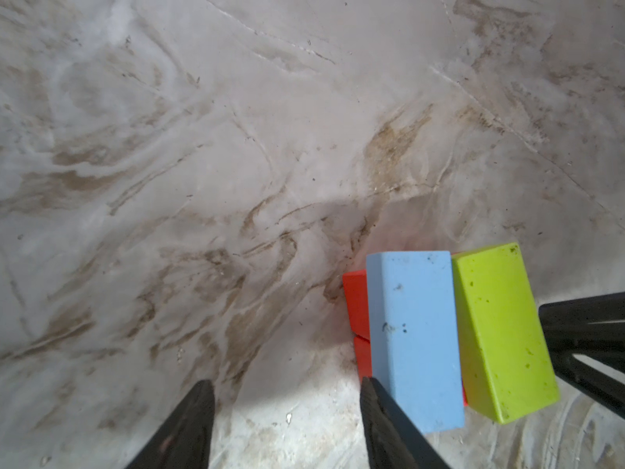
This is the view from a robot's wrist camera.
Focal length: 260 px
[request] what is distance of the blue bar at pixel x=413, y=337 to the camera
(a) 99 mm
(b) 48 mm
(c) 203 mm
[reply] a
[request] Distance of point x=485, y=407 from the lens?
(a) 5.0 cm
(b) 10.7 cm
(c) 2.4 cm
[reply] b
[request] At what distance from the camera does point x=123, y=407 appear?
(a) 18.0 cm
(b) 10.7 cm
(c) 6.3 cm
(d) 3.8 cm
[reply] b
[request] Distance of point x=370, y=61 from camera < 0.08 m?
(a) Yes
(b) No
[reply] b
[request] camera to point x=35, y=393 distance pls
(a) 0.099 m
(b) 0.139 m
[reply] a
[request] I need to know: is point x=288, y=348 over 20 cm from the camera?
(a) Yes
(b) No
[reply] b
